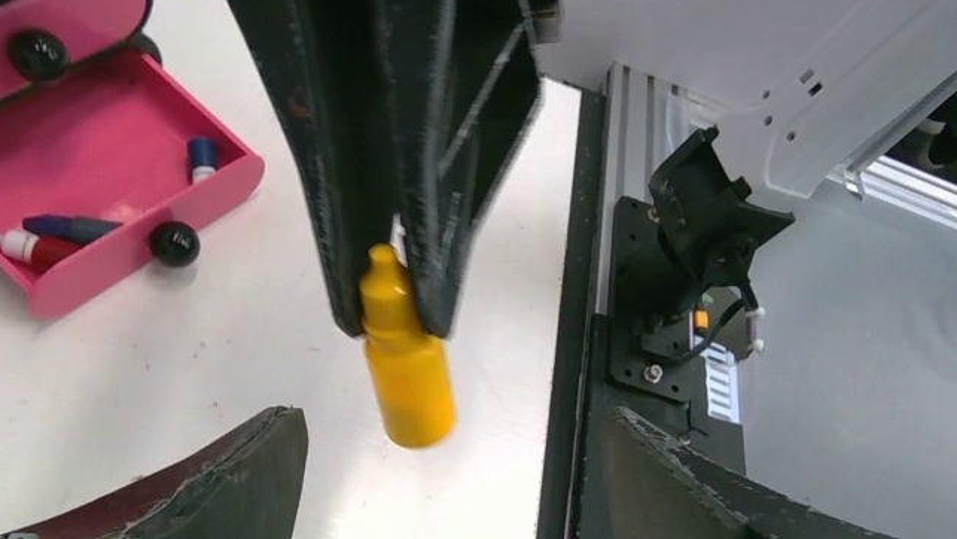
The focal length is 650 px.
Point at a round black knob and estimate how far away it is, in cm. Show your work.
Location: (174, 240)
Opposite edges: (157, 226), (192, 261)
Span in pixels = √((192 − 157)² + (261 − 226)²) = 49 px
Real span ≈ 2.9 cm
Depth = focal length × real span / span in pixels = 650 × 2.9 / 49 = 38.5 cm
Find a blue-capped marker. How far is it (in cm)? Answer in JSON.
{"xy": [79, 231], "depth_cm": 39.4}
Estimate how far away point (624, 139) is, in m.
0.644
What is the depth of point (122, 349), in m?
0.393
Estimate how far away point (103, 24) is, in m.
0.407
